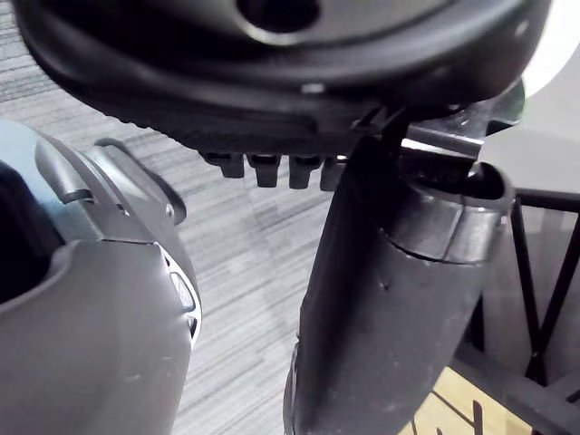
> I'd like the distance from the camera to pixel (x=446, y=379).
445 mm
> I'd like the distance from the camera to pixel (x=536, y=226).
801 mm
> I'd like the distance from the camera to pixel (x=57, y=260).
137 mm
